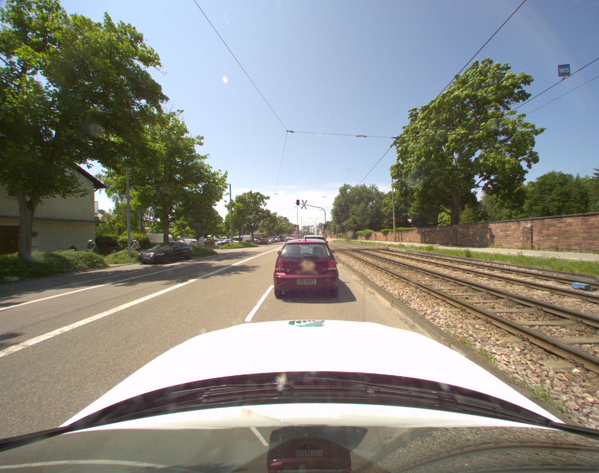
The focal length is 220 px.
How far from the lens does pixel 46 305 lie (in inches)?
217

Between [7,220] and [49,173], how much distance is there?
9.94 metres

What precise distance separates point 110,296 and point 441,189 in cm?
2316

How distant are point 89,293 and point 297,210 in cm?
5939

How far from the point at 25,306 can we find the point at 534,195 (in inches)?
3393

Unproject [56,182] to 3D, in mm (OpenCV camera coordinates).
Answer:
(-11107, -2328, 10047)

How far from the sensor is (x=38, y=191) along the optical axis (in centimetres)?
1031

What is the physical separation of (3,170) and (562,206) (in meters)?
86.6

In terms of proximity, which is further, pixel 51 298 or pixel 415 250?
pixel 415 250

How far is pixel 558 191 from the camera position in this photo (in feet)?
177

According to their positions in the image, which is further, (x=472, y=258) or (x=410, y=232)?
(x=410, y=232)

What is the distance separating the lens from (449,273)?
8759 mm

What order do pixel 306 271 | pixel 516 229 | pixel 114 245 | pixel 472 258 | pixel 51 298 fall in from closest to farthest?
pixel 306 271, pixel 51 298, pixel 472 258, pixel 516 229, pixel 114 245

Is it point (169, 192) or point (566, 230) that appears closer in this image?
point (566, 230)

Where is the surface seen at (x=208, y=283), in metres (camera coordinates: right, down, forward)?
(-3.18, 1.59, 7.47)

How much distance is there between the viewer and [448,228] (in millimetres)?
23133

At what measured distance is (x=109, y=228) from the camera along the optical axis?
83.7 ft

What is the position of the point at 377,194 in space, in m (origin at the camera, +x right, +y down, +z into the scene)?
(23.06, -12.56, 70.23)

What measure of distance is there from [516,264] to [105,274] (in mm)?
18726

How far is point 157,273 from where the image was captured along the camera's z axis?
423 inches

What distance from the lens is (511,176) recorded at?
2028 centimetres

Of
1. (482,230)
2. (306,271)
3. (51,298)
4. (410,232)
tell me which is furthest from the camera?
(410,232)

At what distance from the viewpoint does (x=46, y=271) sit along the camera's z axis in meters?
10.2
